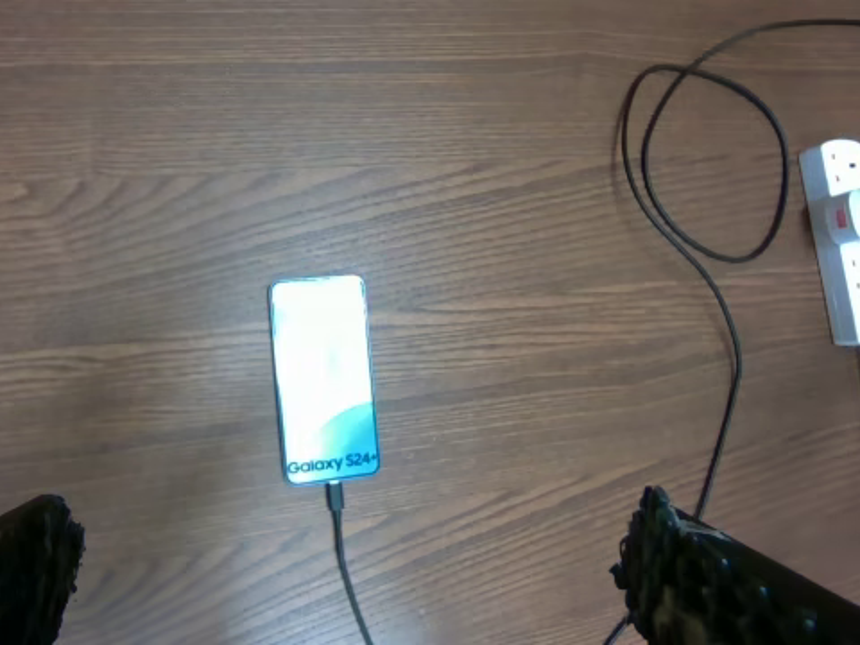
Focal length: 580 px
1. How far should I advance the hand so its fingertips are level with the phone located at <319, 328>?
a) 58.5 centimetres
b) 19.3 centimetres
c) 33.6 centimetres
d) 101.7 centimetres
c
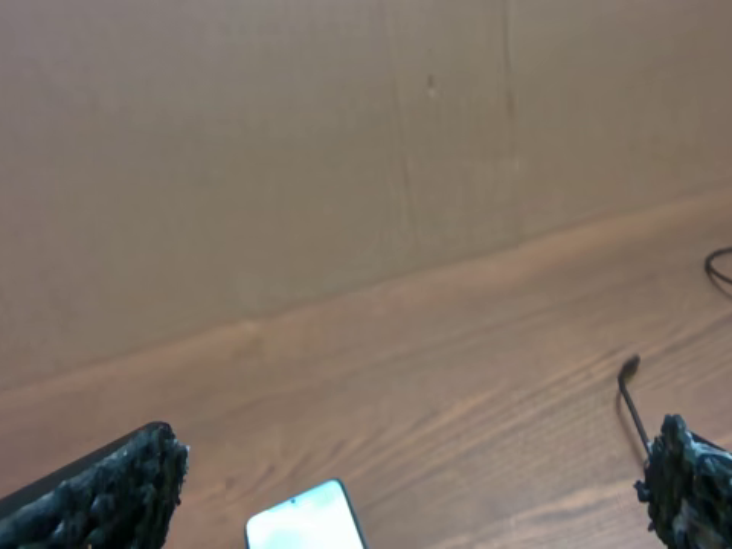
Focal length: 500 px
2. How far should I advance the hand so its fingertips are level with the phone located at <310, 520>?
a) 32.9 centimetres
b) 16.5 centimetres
b
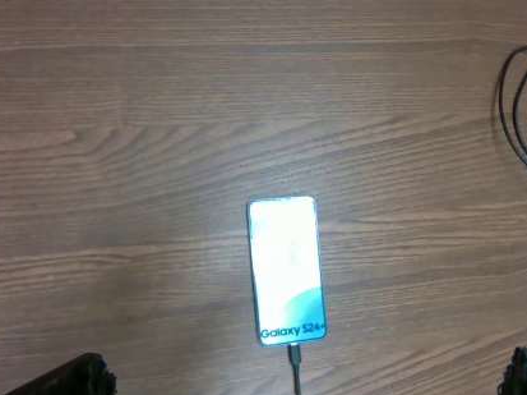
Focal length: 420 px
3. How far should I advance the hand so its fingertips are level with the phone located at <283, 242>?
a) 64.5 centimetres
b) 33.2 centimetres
b
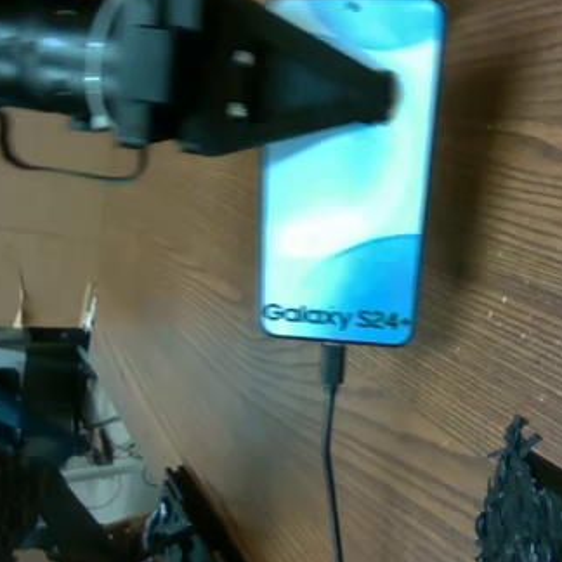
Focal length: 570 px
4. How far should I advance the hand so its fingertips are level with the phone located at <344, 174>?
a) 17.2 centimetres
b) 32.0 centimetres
a
